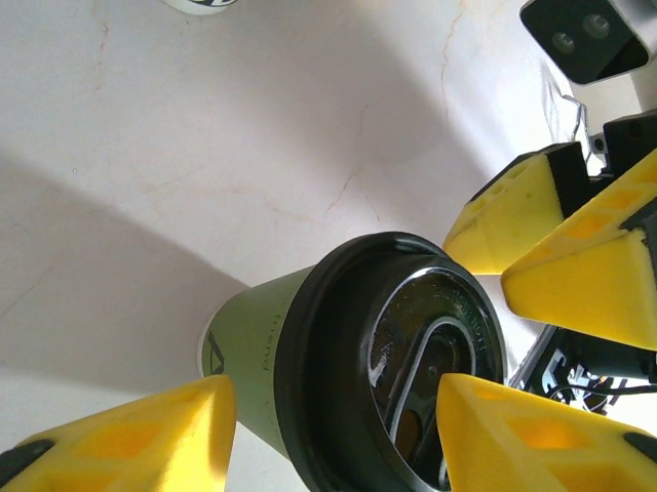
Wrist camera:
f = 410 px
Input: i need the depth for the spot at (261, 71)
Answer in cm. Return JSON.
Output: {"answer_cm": 24.1}
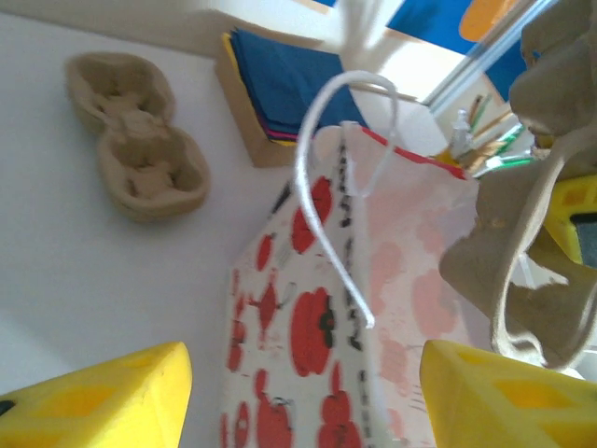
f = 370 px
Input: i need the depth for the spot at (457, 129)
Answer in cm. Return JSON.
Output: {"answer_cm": 52.1}
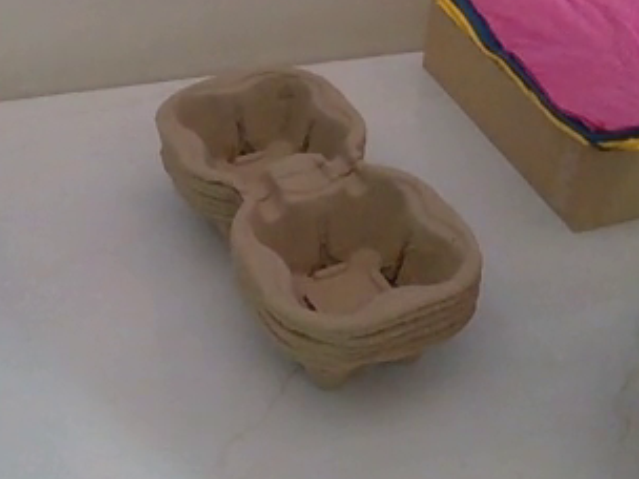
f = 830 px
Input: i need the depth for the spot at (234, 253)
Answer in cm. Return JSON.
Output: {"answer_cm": 38.6}
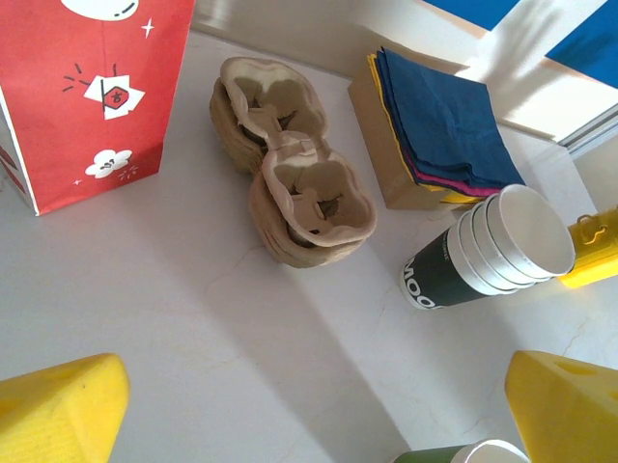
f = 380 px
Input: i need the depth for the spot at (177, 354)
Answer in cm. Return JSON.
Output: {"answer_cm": 30.9}
